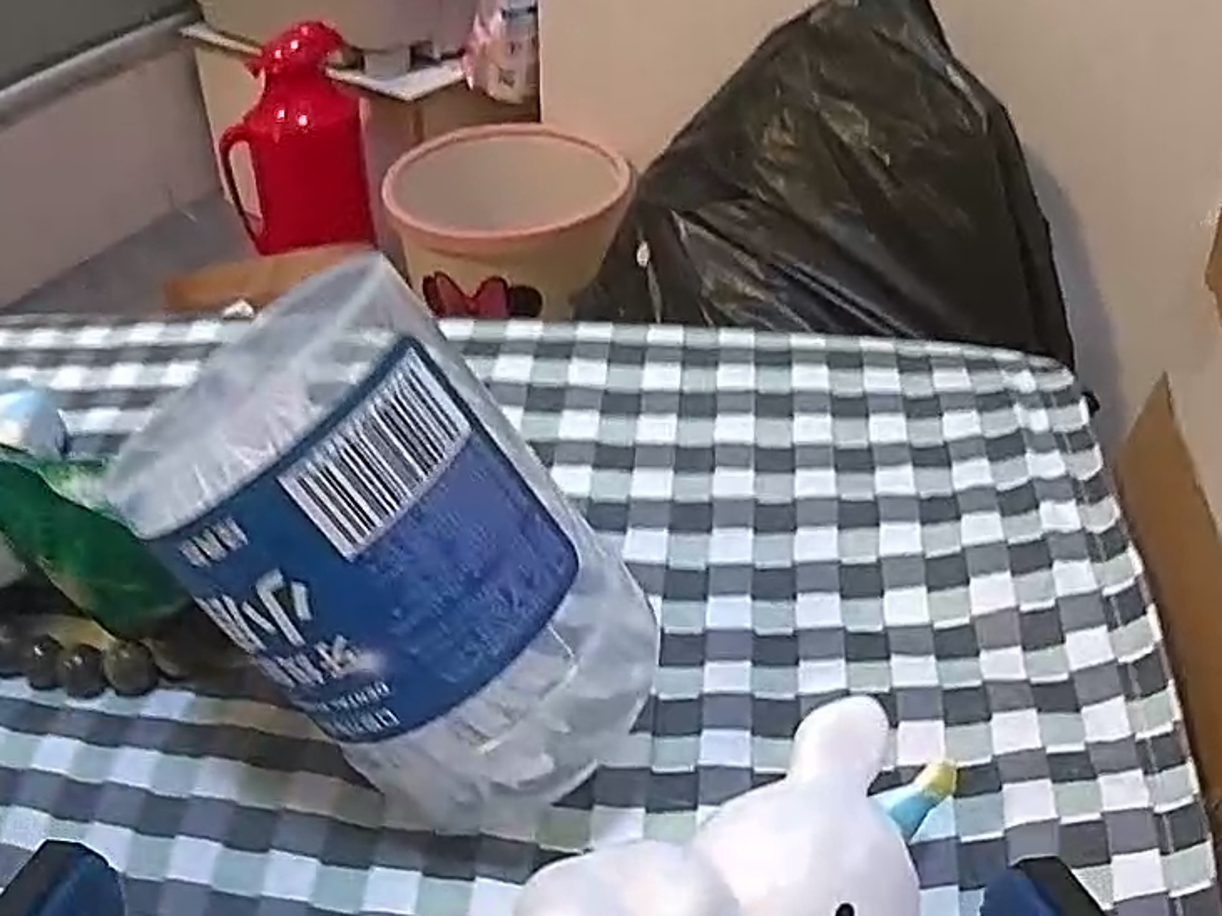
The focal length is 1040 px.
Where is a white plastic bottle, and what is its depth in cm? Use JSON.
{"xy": [338, 487], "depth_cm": 14.3}
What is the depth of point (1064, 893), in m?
0.10
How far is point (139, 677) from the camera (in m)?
0.22
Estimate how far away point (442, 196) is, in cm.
97.6
